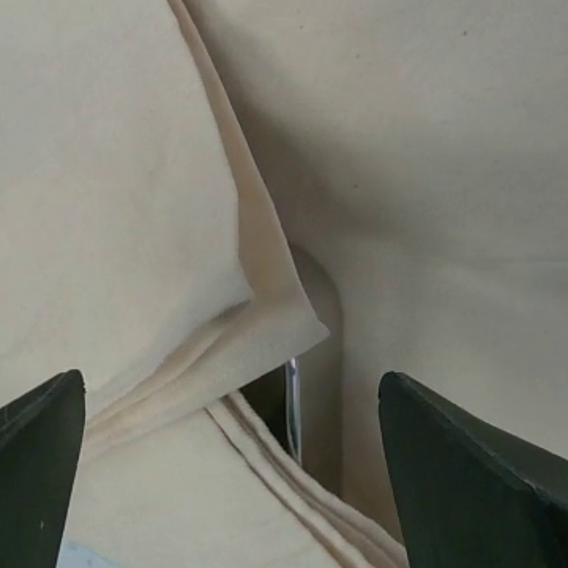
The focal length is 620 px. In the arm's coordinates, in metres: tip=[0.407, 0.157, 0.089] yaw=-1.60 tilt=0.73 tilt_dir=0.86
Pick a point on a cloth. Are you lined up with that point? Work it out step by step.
Cloth: at (482, 109)
Where the gripper would land, going straight down: (289, 342)
Offset right in the picture ≈ 0.029 m
Offset up in the picture ≈ 0.059 m
Picture right, in the arm's axes = (cos(yaw), sin(yaw)) = (cos(-1.60), sin(-1.60)) = (-0.029, -1.000)
Picture up, in the arm's axes = (-sin(yaw), cos(yaw)) = (1.000, -0.029)
Move = offset right × picture right + offset up × picture up = 0.029 × (-0.029, -1.000) + 0.059 × (1.000, -0.029) = (0.058, -0.031) m
Target = tip + move = (0.407, 0.157) + (0.058, -0.031) = (0.465, 0.126) m
Length of the move = √(0.058² + (-0.031)²) = 0.066 m
Lined up (within 0.02 m)? 0.066 ≥ 0.02, so no
